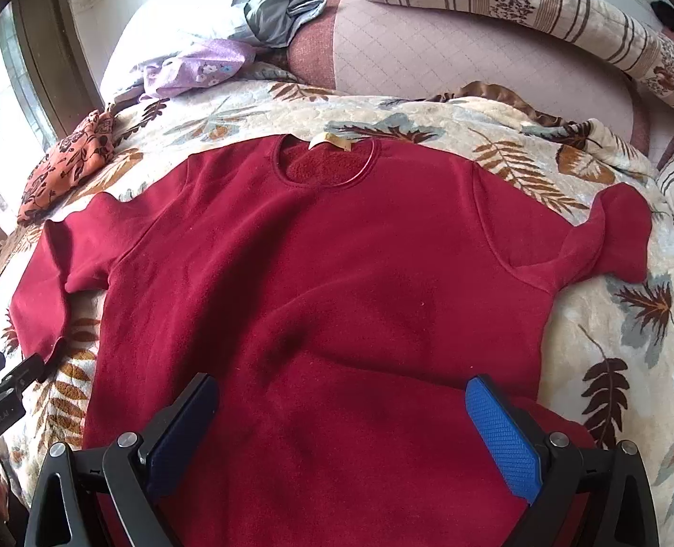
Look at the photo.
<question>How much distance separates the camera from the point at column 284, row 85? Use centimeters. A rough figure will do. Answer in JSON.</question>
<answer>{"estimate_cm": 43}</answer>
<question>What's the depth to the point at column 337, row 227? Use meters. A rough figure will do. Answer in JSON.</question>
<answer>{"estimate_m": 0.24}</answer>
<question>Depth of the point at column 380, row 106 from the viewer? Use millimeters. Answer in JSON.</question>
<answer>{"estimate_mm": 399}</answer>
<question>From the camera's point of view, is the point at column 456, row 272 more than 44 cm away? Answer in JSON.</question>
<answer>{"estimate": false}</answer>
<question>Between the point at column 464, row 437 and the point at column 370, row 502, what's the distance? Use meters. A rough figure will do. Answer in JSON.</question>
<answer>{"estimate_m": 0.06}</answer>
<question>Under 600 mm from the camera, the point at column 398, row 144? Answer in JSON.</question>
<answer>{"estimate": true}</answer>
